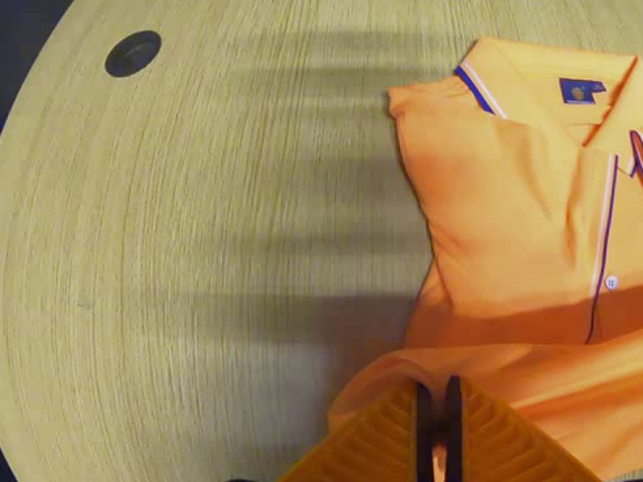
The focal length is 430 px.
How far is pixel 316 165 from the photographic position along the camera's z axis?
29.0cm

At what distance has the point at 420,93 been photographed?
0.917 feet

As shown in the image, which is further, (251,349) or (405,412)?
(251,349)

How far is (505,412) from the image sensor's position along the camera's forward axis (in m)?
0.11

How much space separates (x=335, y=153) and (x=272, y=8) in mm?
190

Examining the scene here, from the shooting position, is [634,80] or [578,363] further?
[634,80]

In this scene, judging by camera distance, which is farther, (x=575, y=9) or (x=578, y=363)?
(x=575, y=9)

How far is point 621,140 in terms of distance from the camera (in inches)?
9.70

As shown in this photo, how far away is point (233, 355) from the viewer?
0.27m

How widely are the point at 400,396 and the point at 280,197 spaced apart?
0.19 metres

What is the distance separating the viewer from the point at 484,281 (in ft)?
0.81

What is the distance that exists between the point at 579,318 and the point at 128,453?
35.4 cm

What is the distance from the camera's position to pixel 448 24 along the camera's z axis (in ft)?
1.00

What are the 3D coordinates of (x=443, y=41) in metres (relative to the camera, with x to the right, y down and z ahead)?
(0.093, -0.191, 0.301)

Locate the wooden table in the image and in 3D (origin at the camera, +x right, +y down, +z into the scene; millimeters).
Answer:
[190, 252], at (-95, 10, 290)

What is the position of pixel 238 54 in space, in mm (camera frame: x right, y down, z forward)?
(-82, -179, 328)

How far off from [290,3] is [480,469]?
0.41m

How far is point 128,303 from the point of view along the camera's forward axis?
289mm

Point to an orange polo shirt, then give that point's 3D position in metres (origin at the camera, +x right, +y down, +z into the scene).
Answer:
[569, 213], at (0.164, -0.019, 0.243)
